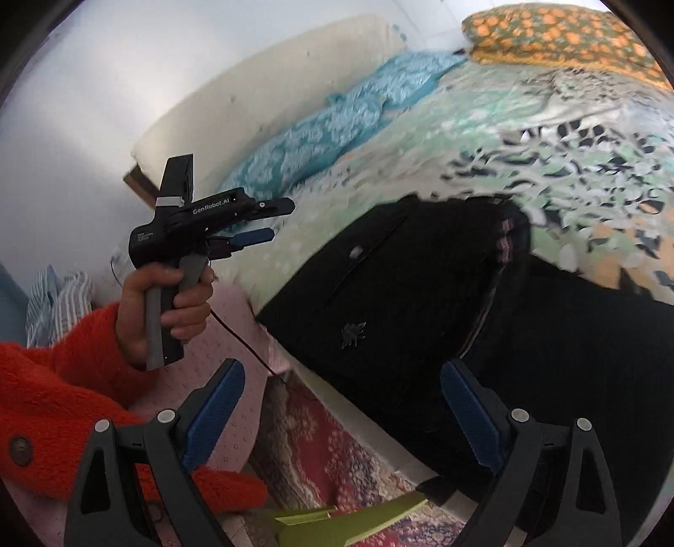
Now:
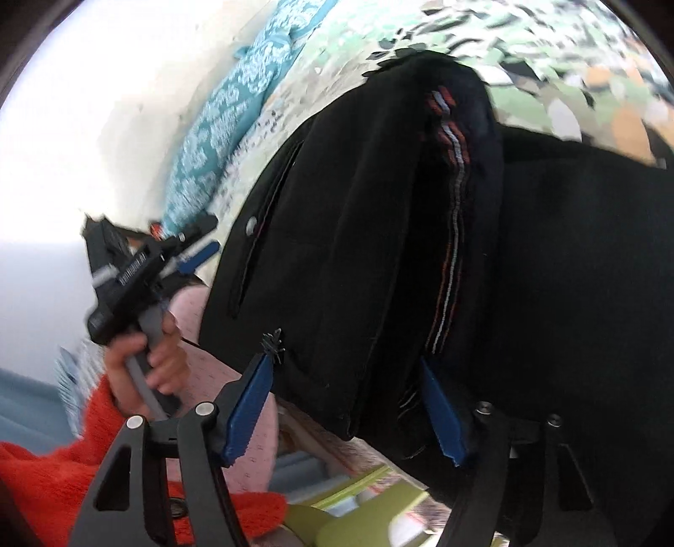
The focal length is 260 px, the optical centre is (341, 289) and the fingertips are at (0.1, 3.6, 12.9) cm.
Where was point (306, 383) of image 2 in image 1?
[364, 367]
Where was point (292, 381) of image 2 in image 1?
[350, 365]
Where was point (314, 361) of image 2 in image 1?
[377, 353]
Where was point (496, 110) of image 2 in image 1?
[531, 241]
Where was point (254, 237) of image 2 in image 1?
[357, 260]
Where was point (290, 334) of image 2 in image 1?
[368, 330]
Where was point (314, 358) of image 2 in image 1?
[377, 350]
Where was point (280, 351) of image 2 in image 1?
[359, 338]
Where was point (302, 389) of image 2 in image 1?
[356, 372]
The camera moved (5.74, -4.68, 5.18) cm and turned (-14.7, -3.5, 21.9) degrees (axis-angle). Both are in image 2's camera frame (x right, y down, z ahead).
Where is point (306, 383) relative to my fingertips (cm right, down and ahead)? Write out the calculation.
Match in image 1: (364, 367)
Lens distortion: small
Corrected for the turn = (364, 367) rotated by (14.7, 3.5, -21.9) degrees = (393, 283)
Disparity in y = 283 − 383 = -100 px
Pixels from centre = 283 − 289 = -6 px
Depth = (focal length × move down − pixels from centre × move ahead) ÷ disparity = (260 × (-4.68) − (-6) × 5.18) ÷ (-100) = (-1216.8 − (-31.08)) ÷ (-100) = -1185.72 ÷ (-100) = 11.9 cm
Right of the camera ≈ -1.7 cm
Down from the camera ≈ 4.5 cm
From the fingertips = (right, down, depth) − fingertips = (-1.7, 4.5, 11.9) − (0.1, 3.6, 12.9) = (-1.8, 0.9, -1.0) cm
Is that point where the fingertips would close? yes
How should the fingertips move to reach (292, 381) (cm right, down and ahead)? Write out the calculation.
Match in image 1: (350, 365)
Lens distortion: small
Corrected for the turn = (350, 365) rotated by (14.7, 3.5, -21.9) degrees = (380, 287)
Disparity in y = 287 − 381 = -94 px
Pixels from centre = 287 − 289 = -2 px
Depth = (focal length × move down − pixels from centre × move ahead) ÷ disparity = (260 × (-4.68) − (-2) × 5.18) ÷ (-94) = (-1216.8 − (-10.36)) ÷ (-94) = -1206.44 ÷ (-94) = 12.8 cm
Right of the camera ≈ -2.5 cm
Down from the camera ≈ 4.9 cm
From the fingertips = (right, down, depth) − fingertips = (-2.5, 4.9, 12.8) − (0.1, 3.6, 12.9) = (-2.6, 1.3, -0.1) cm
Is that point where the fingertips would close? maybe
